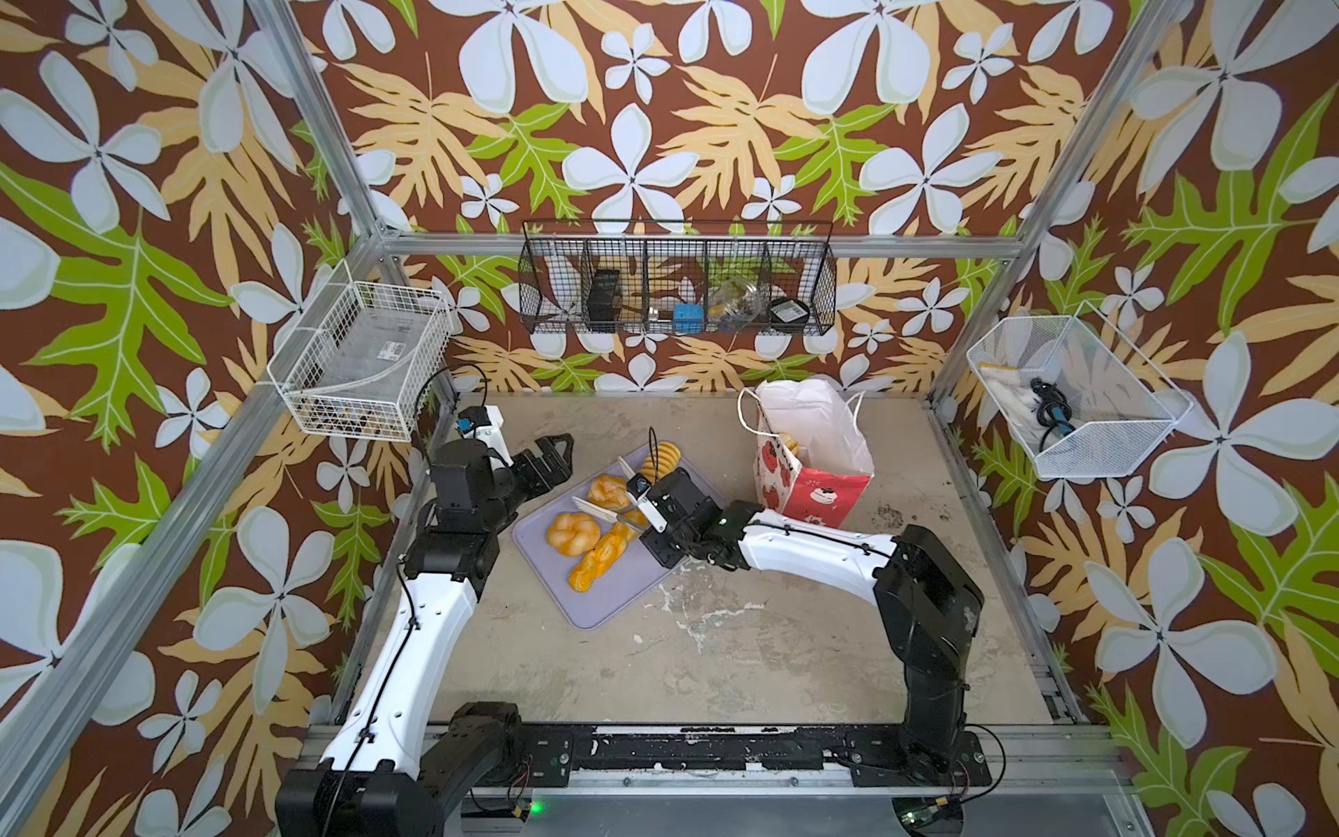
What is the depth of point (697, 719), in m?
0.796
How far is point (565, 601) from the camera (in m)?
0.907
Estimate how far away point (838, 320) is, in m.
1.122
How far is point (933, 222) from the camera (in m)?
0.946
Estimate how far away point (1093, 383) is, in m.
0.817
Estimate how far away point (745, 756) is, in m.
0.760
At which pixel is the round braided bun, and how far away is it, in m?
(572, 534), 0.960 m
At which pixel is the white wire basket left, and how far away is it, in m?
(367, 356), 0.810 m
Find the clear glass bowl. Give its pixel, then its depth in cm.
(737, 303), 97.8 cm
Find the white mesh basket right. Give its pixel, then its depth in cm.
(1081, 401), 83.4 cm
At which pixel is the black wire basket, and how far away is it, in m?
(586, 277), 0.994 m
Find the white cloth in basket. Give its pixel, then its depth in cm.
(1012, 385), 88.1 cm
